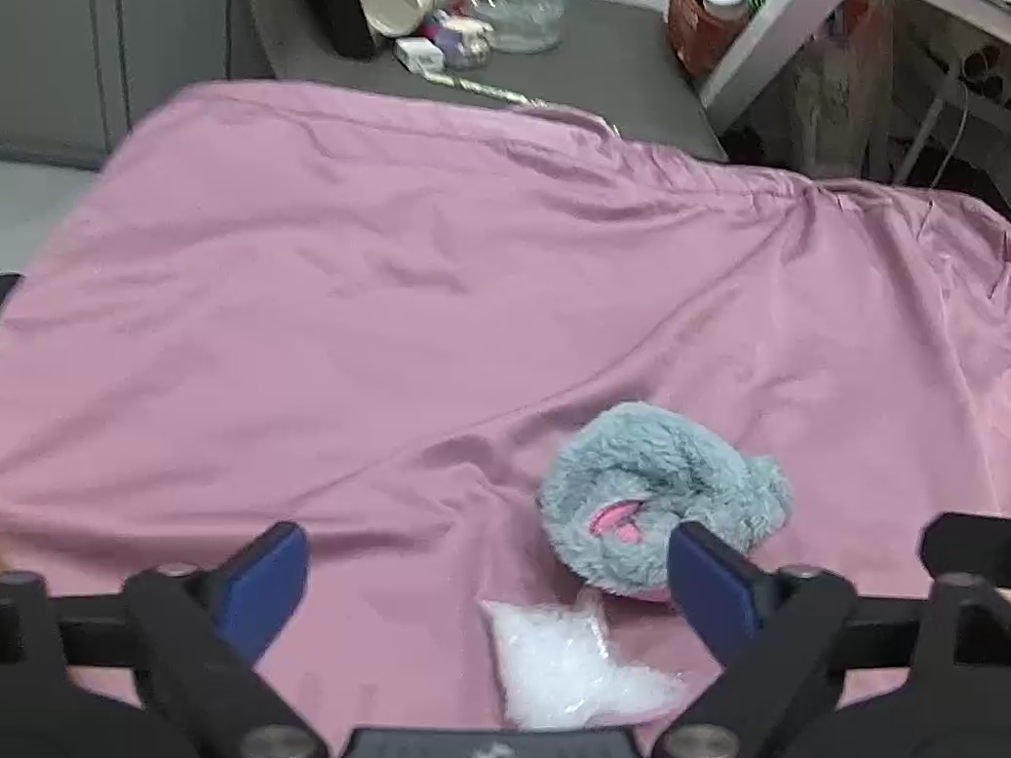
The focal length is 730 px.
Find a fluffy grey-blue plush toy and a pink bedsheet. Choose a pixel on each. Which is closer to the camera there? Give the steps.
Fluffy grey-blue plush toy: at (642, 470), depth ~ 27.7 cm
Pink bedsheet: at (339, 312), depth ~ 38.8 cm
Compare the depths: 27.7 < 38.8
Closer: fluffy grey-blue plush toy
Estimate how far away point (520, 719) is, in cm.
24.8
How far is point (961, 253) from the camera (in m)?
0.528
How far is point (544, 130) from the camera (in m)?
0.526
